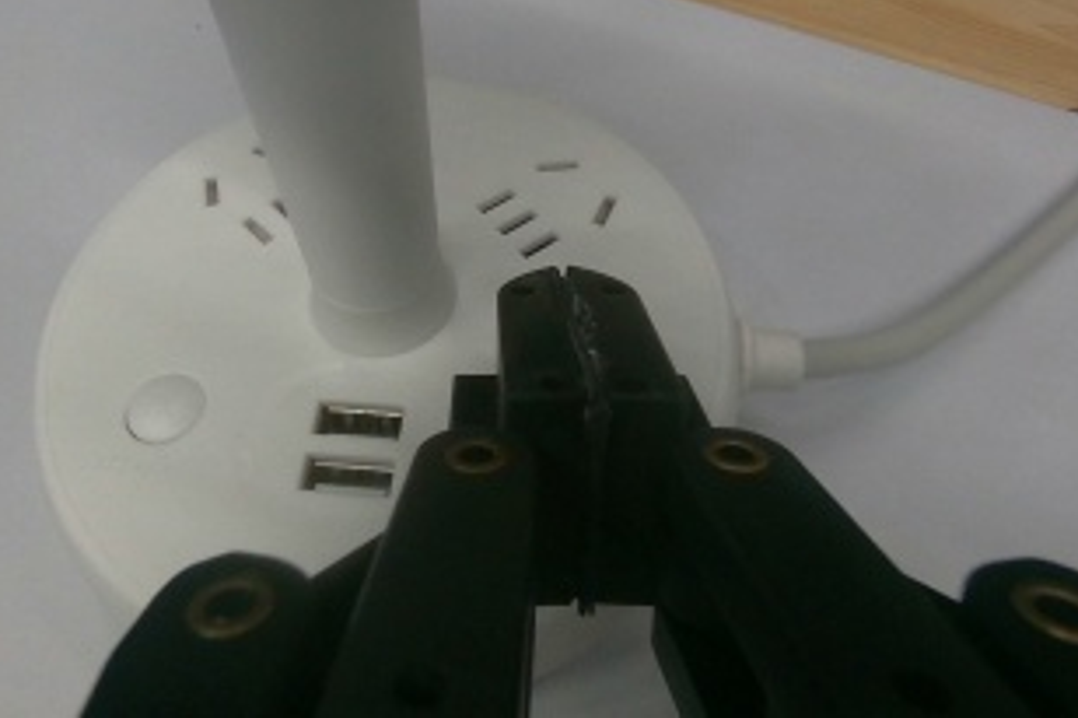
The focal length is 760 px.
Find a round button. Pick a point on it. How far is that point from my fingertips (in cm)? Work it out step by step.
Where the fingertips would meet: at (545, 356), depth ~ 11.2 cm
Round button: at (166, 408), depth ~ 11.6 cm
Forward = object depth - fingertip depth = 11.6 - 11.2 = 0.4 cm
Right of the fingertips ~ -5.8 cm
Down from the fingertips ~ 0.8 cm
Straight-line distance = sqrt(forward**2 + right**2 + down**2) = sqrt(0.4**2 + (-5.8)**2 + 0.8**2) = 5.9 cm
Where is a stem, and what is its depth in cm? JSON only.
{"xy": [316, 89], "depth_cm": 8.3}
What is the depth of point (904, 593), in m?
0.056
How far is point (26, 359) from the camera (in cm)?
15.7
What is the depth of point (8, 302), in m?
0.166
